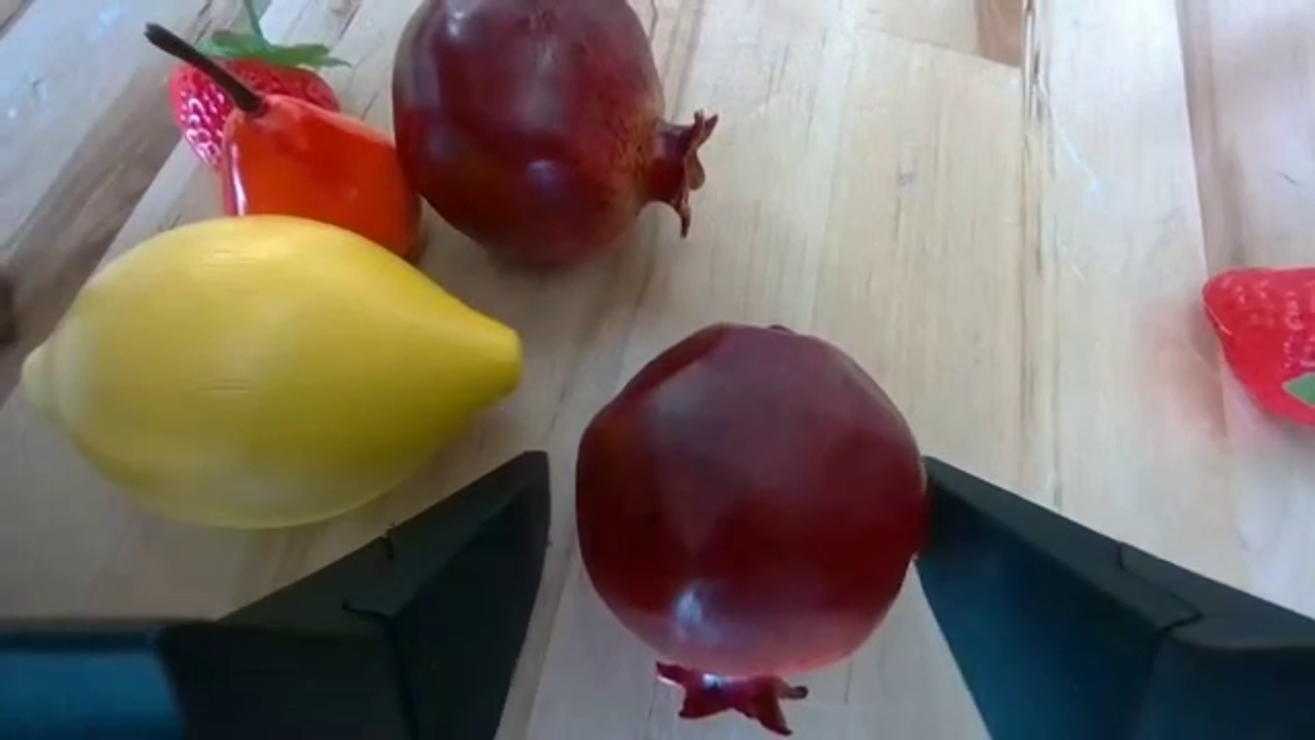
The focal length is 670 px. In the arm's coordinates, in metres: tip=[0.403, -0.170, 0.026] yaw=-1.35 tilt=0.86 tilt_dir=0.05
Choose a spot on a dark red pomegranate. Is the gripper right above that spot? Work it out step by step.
Dark red pomegranate: at (750, 523)
Going straight down, the gripper lands at: (723, 492)
Gap right in the picture ≈ -0.005 m (measured in the arm's xy plane; from this camera angle, the point appears right of the landing spot)
Gap up in the picture ≈ -0.012 m
Picture right, in the arm's axes = (cos(yaw), sin(yaw)) = (cos(-1.35), sin(-1.35)) = (0.219, -0.976)
Picture up, in the arm's axes = (-sin(yaw), cos(yaw)) = (0.976, 0.219)
Move = gap right · picture right + gap up · picture up = -0.005 · (0.219, -0.976) + (-0.012) · (0.976, 0.219) = (-0.013, 0.002) m
Target = tip + move = (0.403, -0.170) + (-0.013, 0.002) = (0.390, -0.168) m
Distance to move = √((-0.013)² + 0.002²) = 0.013 m
Lined up (within 0.02 m)? 0.013 < 0.02, so yes
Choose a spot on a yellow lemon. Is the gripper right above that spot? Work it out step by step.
Yellow lemon: at (270, 371)
Going straight down, the gripper lands at: (723, 492)
Gap right in the picture ≈ -0.067 m
Gap up in the picture ≈ 0.009 m
Picture right, in the arm's axes = (cos(yaw), sin(yaw)) = (cos(-1.35), sin(-1.35)) = (0.219, -0.976)
Picture up, in the arm's axes = (-sin(yaw), cos(yaw)) = (0.976, 0.219)
Move = gap right · picture right + gap up · picture up = -0.067 · (0.219, -0.976) + 0.009 · (0.976, 0.219) = (-0.006, 0.067) m
Target = tip + move = (0.403, -0.170) + (-0.006, 0.067) = (0.397, -0.103) m
Distance to move = √((-0.006)² + 0.067²) = 0.067 m
Lined up (within 0.02 m)? 0.067 ≥ 0.02, so no
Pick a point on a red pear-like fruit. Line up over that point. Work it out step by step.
Red pear-like fruit: at (319, 169)
Going straight down, the gripper lands at: (723, 492)
Gap right in the picture ≈ -0.070 m
Gap up in the picture ≈ 0.046 m
Picture right, in the arm's axes = (cos(yaw), sin(yaw)) = (cos(-1.35), sin(-1.35)) = (0.219, -0.976)
Picture up, in the arm's axes = (-sin(yaw), cos(yaw)) = (0.976, 0.219)
Move = gap right · picture right + gap up · picture up = -0.070 · (0.219, -0.976) + 0.046 · (0.976, 0.219) = (0.030, 0.078) m
Target = tip + move = (0.403, -0.170) + (0.030, 0.078) = (0.433, -0.092) m
Distance to move = √(0.030² + 0.078²) = 0.084 m
Lined up before the move (within 0.02 m)? 0.084 ≥ 0.02, so no
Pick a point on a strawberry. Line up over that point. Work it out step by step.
Strawberry: at (202, 116)
Going straight down, the gripper lands at: (723, 492)
Gap right in the picture ≈ -0.098 m
Gap up in the picture ≈ 0.066 m
Picture right, in the arm's axes = (cos(yaw), sin(yaw)) = (cos(-1.35), sin(-1.35)) = (0.219, -0.976)
Picture up, in the arm's axes = (-sin(yaw), cos(yaw)) = (0.976, 0.219)
Move = gap right · picture right + gap up · picture up = -0.098 · (0.219, -0.976) + 0.066 · (0.976, 0.219) = (0.043, 0.110) m
Target = tip + move = (0.403, -0.170) + (0.043, 0.110) = (0.446, -0.060) m
Distance to move = √(0.043² + 0.110²) = 0.118 m
Lined up before the move (within 0.02 m)? 0.118 ≥ 0.02, so no
